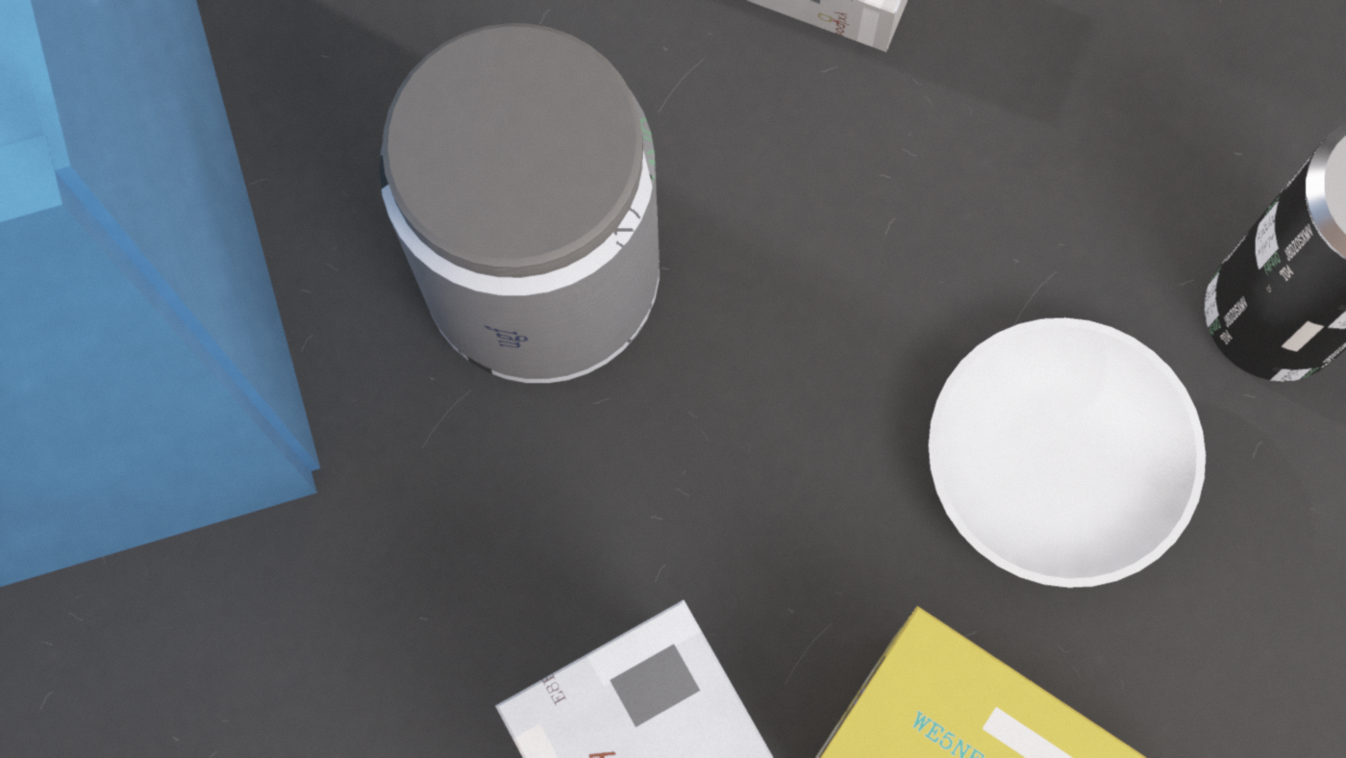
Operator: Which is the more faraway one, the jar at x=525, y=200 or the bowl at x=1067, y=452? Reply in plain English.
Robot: The bowl is more distant.
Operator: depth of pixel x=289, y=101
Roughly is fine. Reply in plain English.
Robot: Somewhere near 30 in.
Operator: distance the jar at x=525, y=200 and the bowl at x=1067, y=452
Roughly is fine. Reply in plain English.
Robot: I'd say 9 in.
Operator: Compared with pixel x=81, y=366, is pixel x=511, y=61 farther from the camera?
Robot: yes
